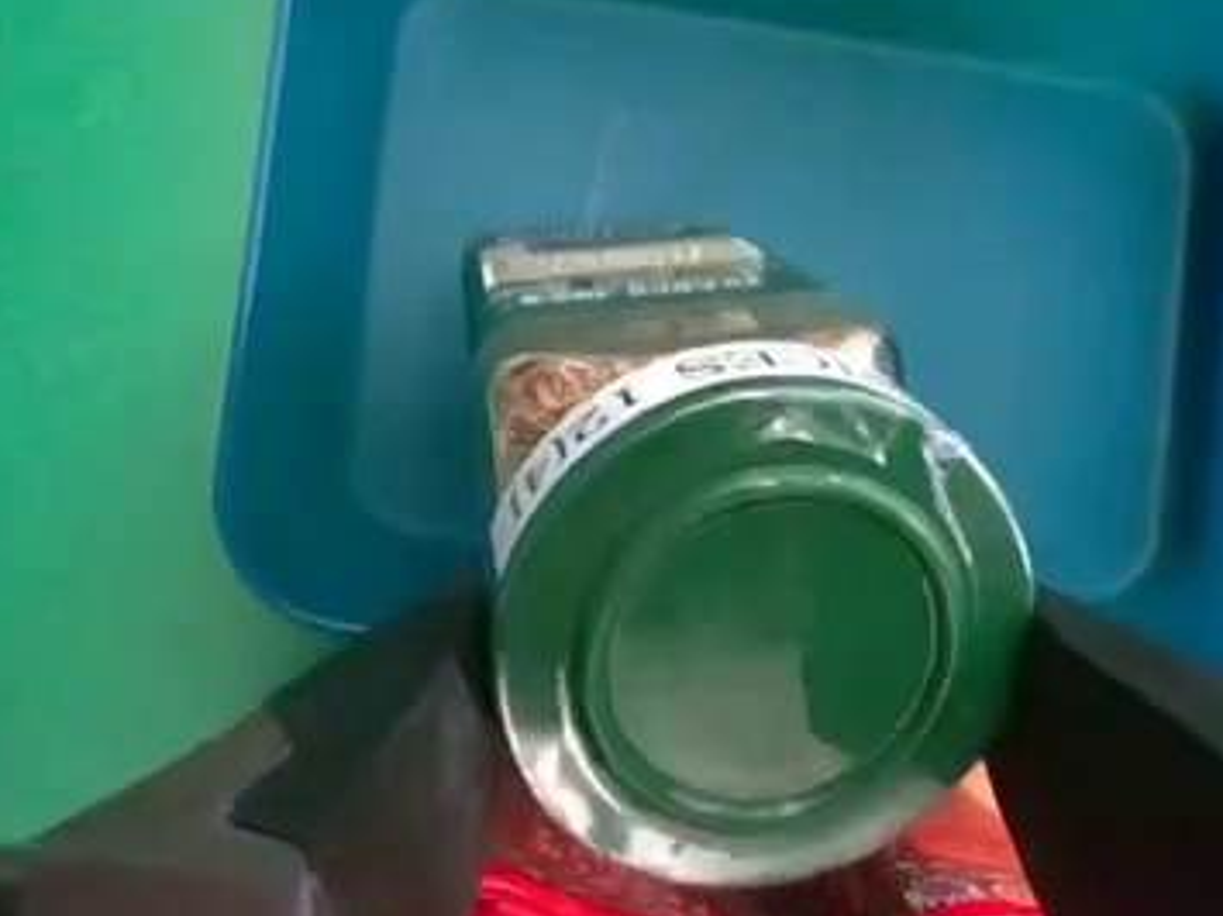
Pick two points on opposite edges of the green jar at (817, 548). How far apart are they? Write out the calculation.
Physical size ≈ 4.2 cm
Edge pixels: (495, 570), (1017, 535)
Apparent size = √((1017 − 495)² + (570 − 535)²) = 523 px
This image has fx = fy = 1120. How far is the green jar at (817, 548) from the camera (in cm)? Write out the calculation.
Depth = focal length × physical size / apparent size = 1120 × 4.2 / 523 = 9.0 cm
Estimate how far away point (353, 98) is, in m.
0.19
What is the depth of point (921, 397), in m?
0.23
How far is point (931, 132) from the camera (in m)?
0.23
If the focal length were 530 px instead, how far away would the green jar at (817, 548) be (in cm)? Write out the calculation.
Depth = focal length × physical size / apparent size = 530 × 4.2 / 523 = 4.3 cm
